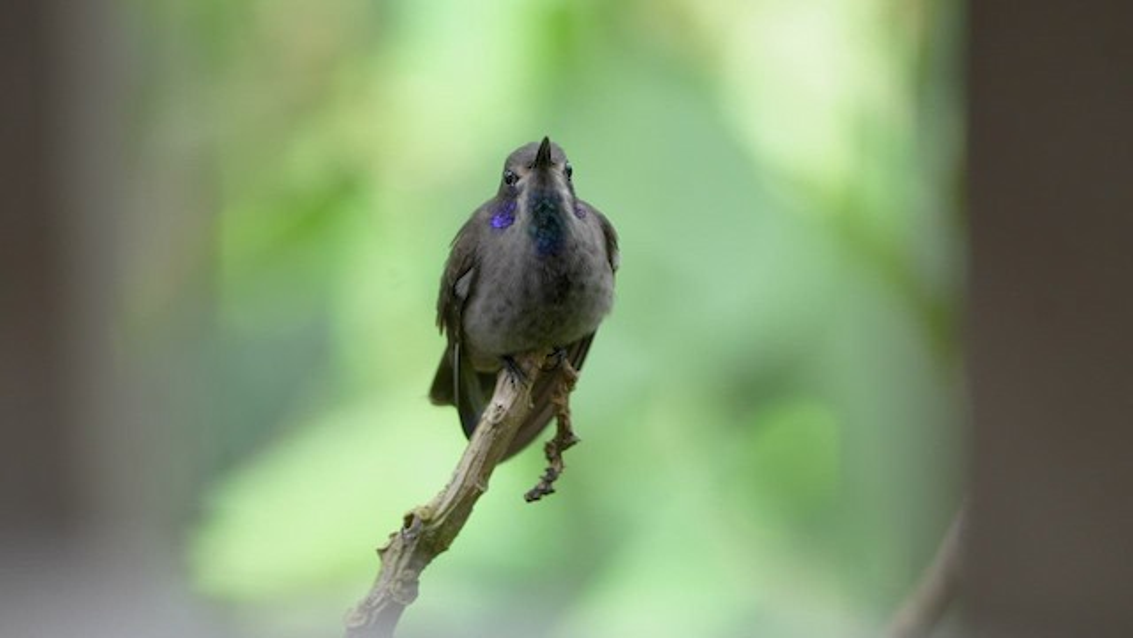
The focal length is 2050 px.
To grasp the hummingbird, the gripper must open about 4.2 centimeters.
